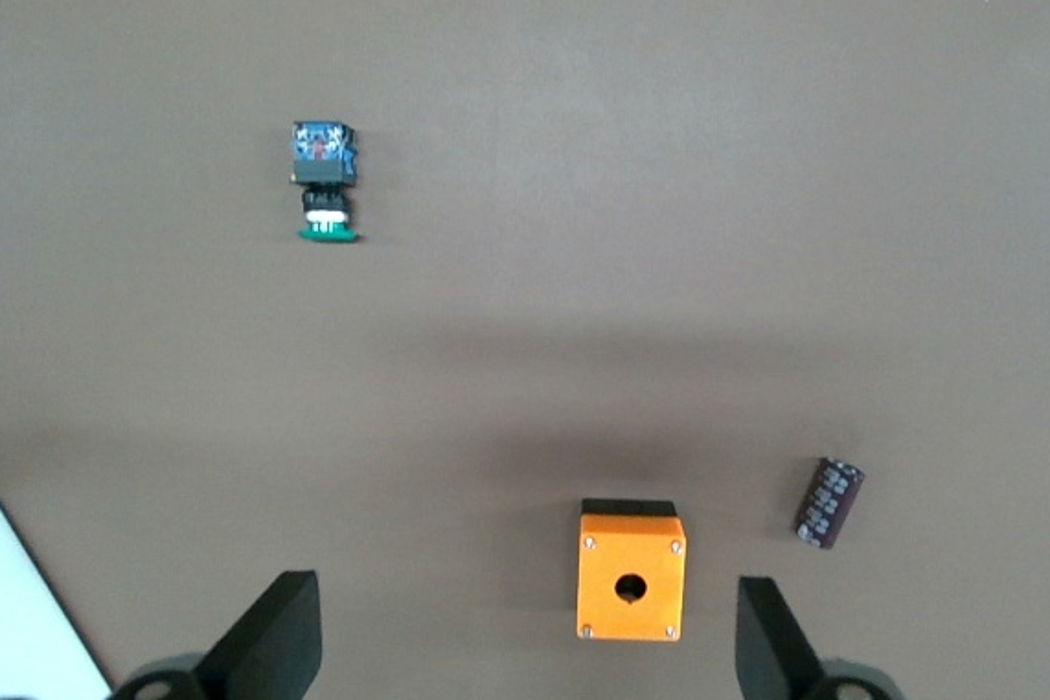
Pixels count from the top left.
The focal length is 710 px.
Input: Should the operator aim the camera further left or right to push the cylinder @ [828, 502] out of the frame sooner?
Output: left
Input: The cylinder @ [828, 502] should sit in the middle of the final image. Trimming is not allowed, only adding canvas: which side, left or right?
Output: right
